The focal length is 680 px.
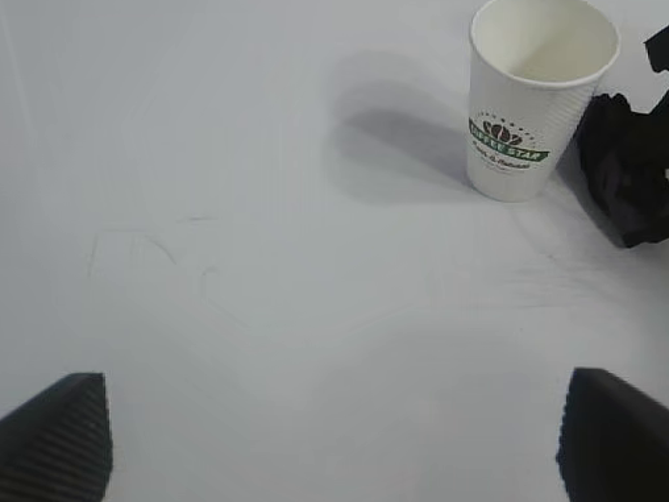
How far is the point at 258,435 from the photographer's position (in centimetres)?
38.9

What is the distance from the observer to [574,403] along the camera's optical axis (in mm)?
115

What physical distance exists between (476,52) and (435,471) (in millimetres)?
237

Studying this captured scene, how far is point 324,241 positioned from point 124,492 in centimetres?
19.8

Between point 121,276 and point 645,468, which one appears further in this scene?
point 121,276

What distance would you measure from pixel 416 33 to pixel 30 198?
1.117 feet

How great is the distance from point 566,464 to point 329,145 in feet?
1.369

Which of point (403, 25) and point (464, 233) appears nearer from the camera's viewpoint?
point (464, 233)

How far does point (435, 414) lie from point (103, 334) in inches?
8.31

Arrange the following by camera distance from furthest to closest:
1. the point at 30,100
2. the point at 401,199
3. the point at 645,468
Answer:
the point at 30,100, the point at 401,199, the point at 645,468

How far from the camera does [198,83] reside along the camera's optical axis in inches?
22.18

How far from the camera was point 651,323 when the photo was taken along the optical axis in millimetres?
421

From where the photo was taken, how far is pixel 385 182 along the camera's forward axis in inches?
19.50

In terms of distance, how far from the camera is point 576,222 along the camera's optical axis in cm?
46.9

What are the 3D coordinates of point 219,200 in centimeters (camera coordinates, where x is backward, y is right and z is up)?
(-49.0, -8.3, 3.6)

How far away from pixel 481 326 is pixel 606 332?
0.076 meters

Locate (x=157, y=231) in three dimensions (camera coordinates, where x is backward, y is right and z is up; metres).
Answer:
(-0.476, -0.123, 0.014)

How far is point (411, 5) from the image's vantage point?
614 mm

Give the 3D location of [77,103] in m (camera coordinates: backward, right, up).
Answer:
(-0.553, -0.207, 0.118)

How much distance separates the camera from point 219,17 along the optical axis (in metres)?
0.613

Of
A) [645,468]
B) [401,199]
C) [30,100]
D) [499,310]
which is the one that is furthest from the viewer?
[30,100]

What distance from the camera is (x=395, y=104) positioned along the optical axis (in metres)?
0.542
